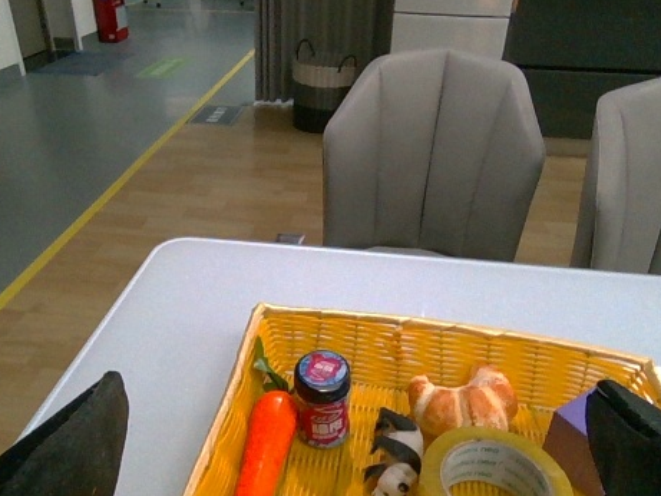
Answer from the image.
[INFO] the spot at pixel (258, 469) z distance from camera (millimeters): 444
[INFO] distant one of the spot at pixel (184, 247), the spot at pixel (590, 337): spot at pixel (184, 247)
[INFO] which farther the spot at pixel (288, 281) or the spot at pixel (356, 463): spot at pixel (288, 281)
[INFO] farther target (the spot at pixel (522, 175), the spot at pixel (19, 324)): spot at pixel (19, 324)
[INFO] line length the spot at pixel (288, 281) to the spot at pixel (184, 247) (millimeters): 180
